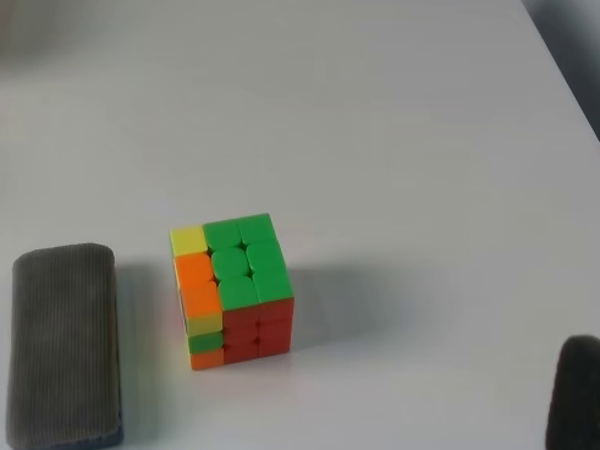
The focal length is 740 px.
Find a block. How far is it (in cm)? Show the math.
Position in the image: (66, 347)
Opposite edges: (11, 353), (118, 348)
Apparent span = sqrt((118 - 11)^2 + (353 - 348)^2) = 107 px
Actual span ≈ 5.1 cm
Distance = focal length * actual span / apparent span = 740 * 5.1 / 107 = 35.3 cm
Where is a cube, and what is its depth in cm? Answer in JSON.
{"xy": [232, 290], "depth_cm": 33.5}
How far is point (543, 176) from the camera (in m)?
0.48
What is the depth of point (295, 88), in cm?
52.3
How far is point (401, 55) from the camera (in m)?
0.55
